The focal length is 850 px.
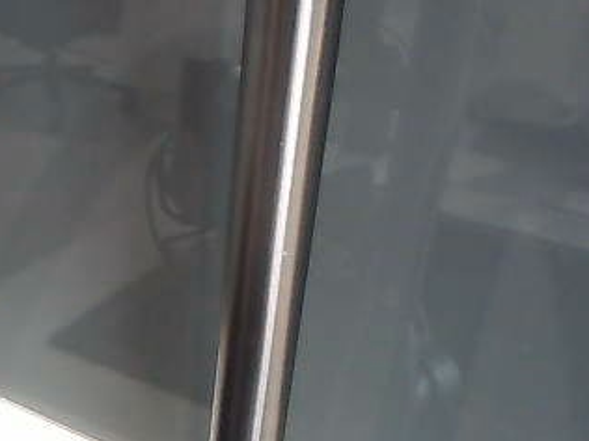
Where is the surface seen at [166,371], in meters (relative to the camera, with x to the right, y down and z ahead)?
(-0.057, 0.068, 0.373)

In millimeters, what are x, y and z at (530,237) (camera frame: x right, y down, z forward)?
(79, 6, 292)

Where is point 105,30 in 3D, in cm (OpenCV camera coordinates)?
(-7.2, -7.2, 32.7)

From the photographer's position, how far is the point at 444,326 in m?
0.32

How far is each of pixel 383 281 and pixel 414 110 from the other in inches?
2.59

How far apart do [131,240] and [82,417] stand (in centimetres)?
10.7

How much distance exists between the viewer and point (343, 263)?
0.32 meters

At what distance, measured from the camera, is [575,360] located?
0.30 m

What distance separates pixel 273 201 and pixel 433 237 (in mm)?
106

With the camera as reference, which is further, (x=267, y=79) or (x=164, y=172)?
(x=164, y=172)

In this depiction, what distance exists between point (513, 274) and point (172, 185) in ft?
0.44

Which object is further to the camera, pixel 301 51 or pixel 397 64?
pixel 397 64

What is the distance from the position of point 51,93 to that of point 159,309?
0.10 metres

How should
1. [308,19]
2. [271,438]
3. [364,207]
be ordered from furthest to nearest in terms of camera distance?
[364,207] → [271,438] → [308,19]

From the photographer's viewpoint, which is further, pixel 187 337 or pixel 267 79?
pixel 187 337

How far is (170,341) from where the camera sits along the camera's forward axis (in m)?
0.37

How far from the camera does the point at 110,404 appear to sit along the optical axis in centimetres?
39.4

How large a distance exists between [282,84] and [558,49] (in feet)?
0.35

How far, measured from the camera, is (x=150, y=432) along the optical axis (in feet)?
1.28

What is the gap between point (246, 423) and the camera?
0.24m

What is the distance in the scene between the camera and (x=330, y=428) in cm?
35.2

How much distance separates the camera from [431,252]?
12.12 inches

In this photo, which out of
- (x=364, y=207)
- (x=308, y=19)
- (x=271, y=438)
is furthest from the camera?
(x=364, y=207)
